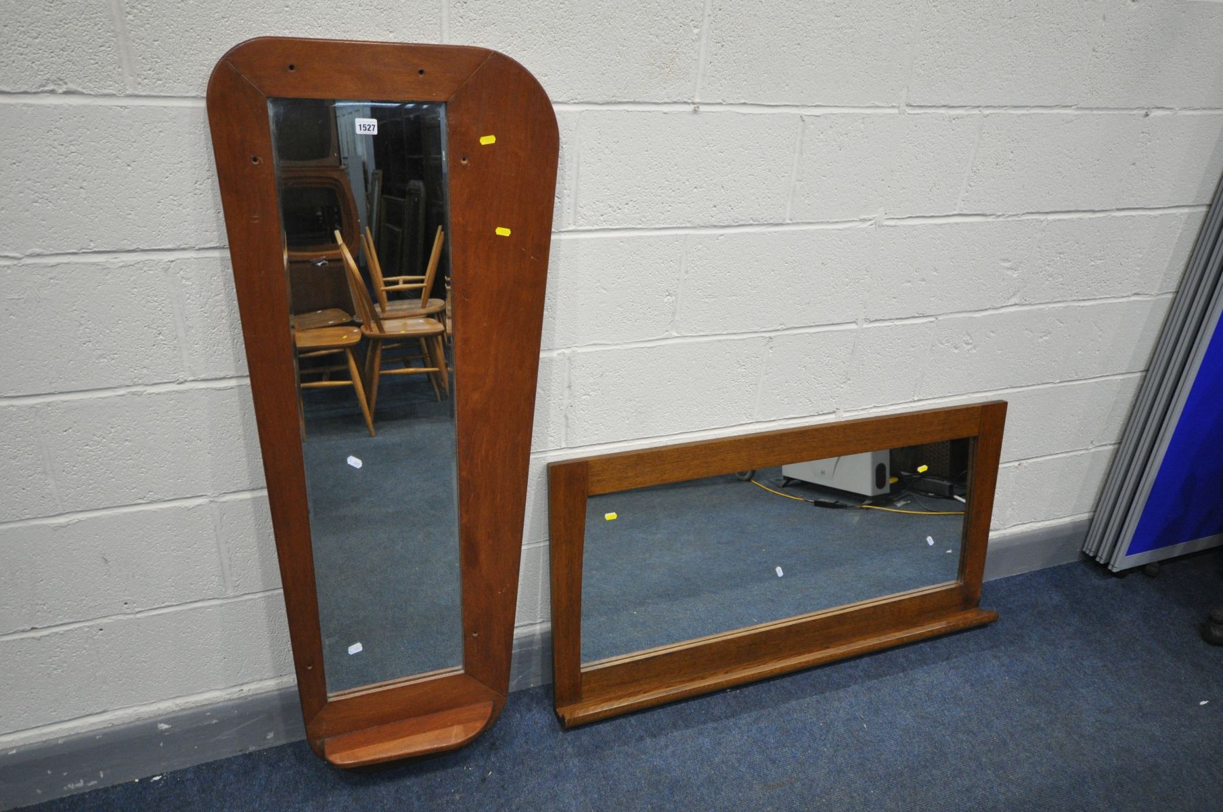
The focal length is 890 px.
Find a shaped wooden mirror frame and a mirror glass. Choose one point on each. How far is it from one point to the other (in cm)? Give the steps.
Shaped wooden mirror frame: at (477, 354), depth ≈ 140.5 cm
Mirror glass: at (372, 378), depth ≈ 140.7 cm
Offset across the image ≈ 17.1 cm
Depth offset = 140.7 - 140.5 = 0.2 cm
Distance = √(offset across the image² + depth offset²) = √(17.1² + 0.2²) = 17.1 cm
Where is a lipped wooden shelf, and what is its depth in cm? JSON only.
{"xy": [747, 672], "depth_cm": 181.7}
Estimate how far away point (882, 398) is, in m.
1.814
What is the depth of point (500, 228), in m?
1.344
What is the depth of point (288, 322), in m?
1.302
